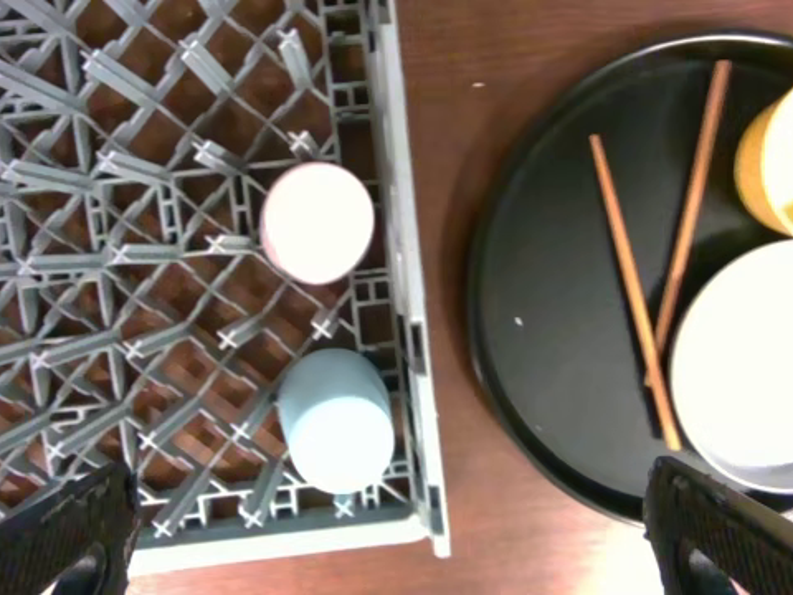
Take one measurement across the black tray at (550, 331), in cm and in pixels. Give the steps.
Actual size: about 32.2 cm
Edges: (521, 447), (726, 32)
Size in the image = sqrt((726 - 521)^2 + (447 - 32)^2) = 463 px
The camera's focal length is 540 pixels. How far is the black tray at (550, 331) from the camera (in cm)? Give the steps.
Distance from the camera = focal length * actual size / size in the image = 540 * 32.2 / 463 = 37.6 cm
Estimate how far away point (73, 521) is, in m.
0.077
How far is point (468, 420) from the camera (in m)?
0.405
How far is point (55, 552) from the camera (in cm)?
7.3
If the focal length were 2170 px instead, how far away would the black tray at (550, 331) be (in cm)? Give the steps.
Distance from the camera = focal length * actual size / size in the image = 2170 * 32.2 / 463 = 150.9 cm
